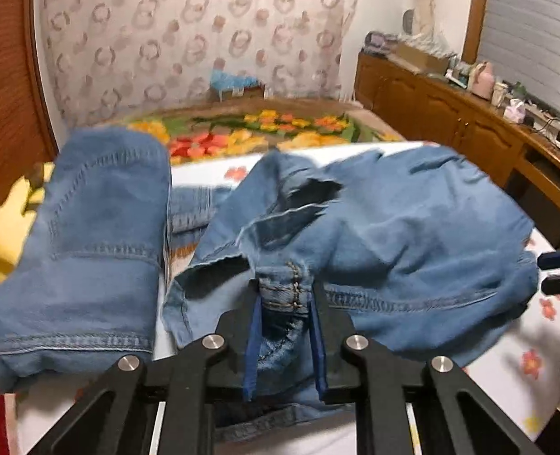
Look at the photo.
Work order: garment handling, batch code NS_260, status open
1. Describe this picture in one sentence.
A gripper with dark fingers is over a pile of blue denim clothing on a light flowered surface, with a wooden cabinet and a patterned backdrop behind.
2. hey which is further back, pixel (490, 177) or pixel (515, 157)
Pixel (490, 177)
3. whats closer to the camera the wooden cabinet at (470, 122) or the point at (202, 17)
The wooden cabinet
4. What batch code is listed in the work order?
NS_260
5. Depth of the flowered blanket at (275, 126) from the viewer?
About 110.6 cm
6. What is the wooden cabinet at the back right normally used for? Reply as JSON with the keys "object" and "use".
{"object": "wooden cabinet", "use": "storing household items and setting things on top"}
